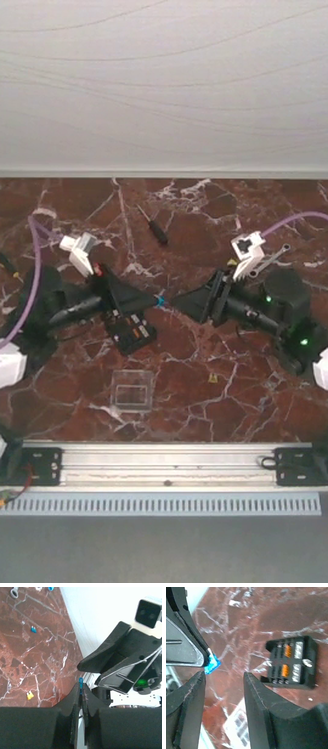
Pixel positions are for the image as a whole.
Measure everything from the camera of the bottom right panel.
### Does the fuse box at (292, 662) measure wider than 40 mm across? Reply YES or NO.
YES

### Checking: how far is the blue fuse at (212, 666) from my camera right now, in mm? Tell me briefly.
Close to 173 mm.

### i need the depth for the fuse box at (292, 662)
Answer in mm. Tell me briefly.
Roughly 320 mm from the viewpoint.

